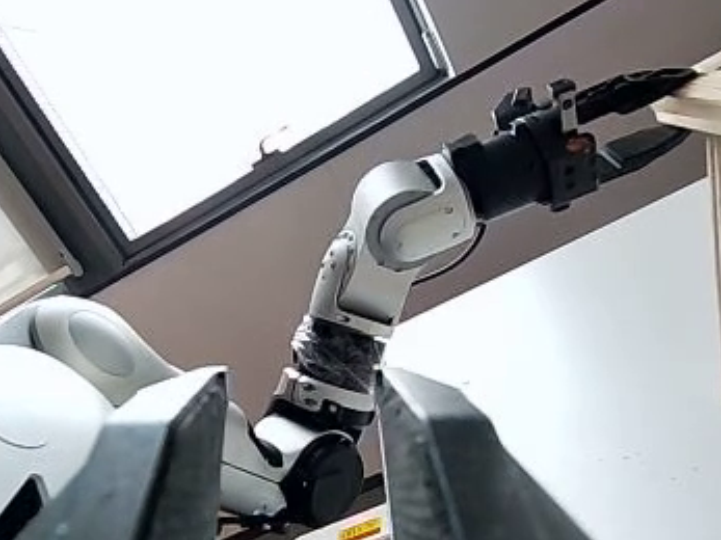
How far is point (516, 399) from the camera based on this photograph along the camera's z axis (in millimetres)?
611

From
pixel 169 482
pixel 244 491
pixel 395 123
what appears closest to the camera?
pixel 169 482

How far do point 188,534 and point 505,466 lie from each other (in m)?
0.039

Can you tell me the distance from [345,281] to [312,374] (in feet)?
0.251

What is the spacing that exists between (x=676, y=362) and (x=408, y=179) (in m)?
0.294

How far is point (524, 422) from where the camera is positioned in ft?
1.868

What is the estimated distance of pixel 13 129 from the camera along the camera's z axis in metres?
1.386

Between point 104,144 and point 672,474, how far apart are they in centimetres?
135.8

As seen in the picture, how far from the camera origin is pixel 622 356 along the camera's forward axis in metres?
0.586

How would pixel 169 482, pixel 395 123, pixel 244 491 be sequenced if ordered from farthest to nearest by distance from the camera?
pixel 395 123 > pixel 244 491 > pixel 169 482

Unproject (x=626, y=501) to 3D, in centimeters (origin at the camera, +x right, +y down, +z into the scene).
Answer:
(18.3, 16.0, 43.0)

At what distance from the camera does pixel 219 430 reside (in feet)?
0.314

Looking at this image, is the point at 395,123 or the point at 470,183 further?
the point at 395,123

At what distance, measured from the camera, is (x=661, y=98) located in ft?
1.294

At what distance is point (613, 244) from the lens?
80.6 centimetres

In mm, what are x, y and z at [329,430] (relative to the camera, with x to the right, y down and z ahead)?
(-24, 121, 461)

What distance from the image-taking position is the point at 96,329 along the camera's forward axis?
338 millimetres

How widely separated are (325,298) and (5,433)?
0.946 ft

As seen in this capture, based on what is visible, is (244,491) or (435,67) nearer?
(244,491)

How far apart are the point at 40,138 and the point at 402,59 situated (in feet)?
2.653

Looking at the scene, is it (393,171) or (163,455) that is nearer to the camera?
(163,455)

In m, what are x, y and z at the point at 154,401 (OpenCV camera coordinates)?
(-0.028, 0.018, 0.084)

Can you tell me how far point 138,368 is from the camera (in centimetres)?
34.6
